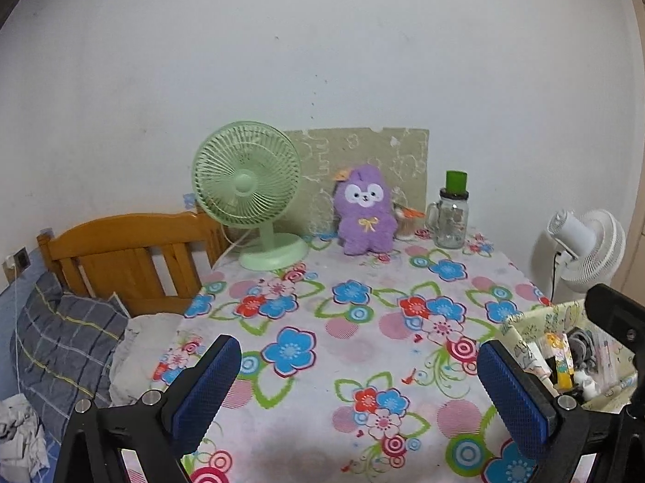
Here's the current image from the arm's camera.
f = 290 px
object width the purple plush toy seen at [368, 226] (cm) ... 13
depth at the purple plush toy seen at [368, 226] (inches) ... 25
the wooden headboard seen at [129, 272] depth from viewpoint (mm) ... 728
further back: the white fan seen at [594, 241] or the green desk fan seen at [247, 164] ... white fan
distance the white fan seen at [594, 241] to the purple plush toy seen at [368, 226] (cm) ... 71
